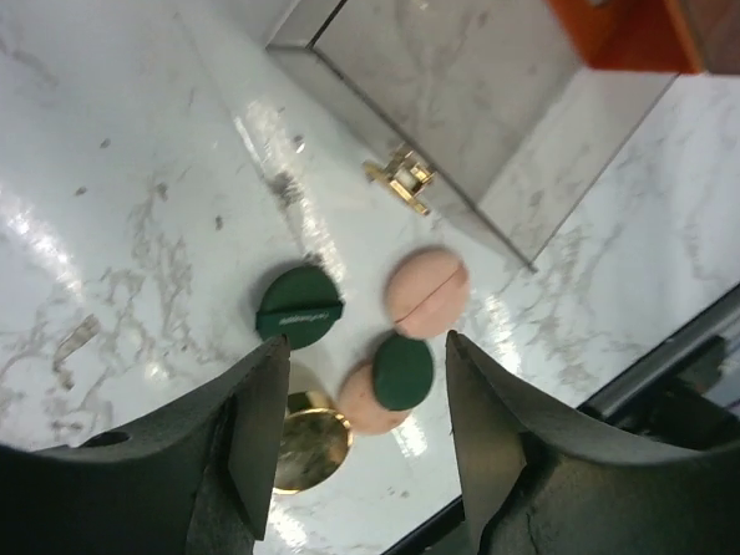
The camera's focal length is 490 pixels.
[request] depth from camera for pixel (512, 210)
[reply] Approximately 12.8 in.
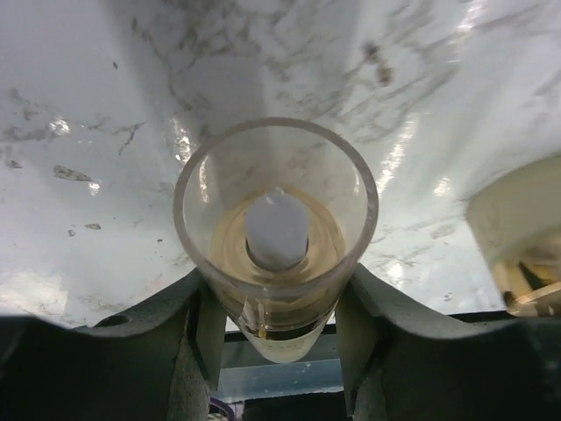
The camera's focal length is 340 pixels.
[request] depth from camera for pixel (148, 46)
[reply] Approximately 3.1 in.
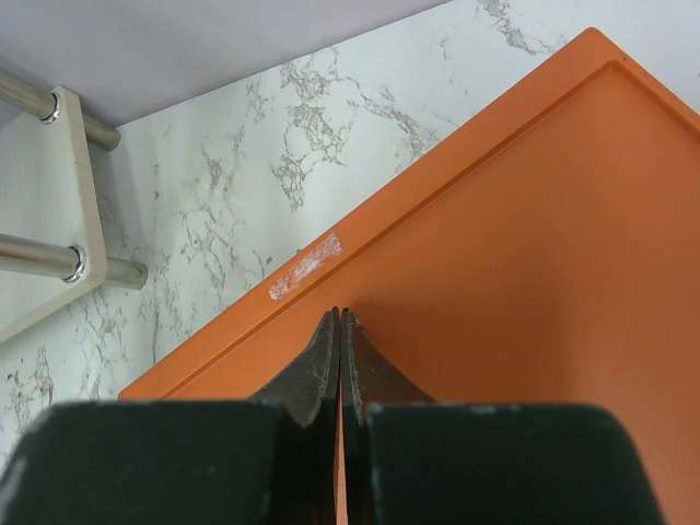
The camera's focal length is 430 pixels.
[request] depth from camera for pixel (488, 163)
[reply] Approximately 6.1 in.
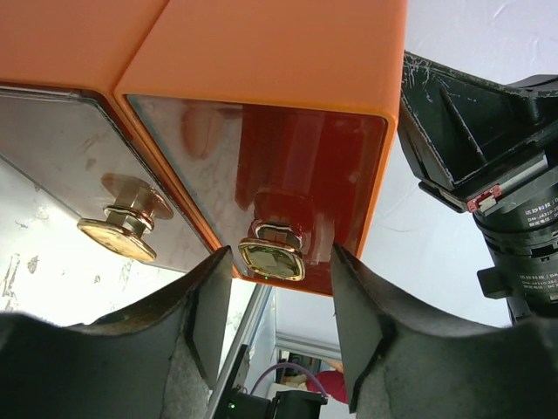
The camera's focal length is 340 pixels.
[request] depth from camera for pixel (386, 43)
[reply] Approximately 3.3 in.
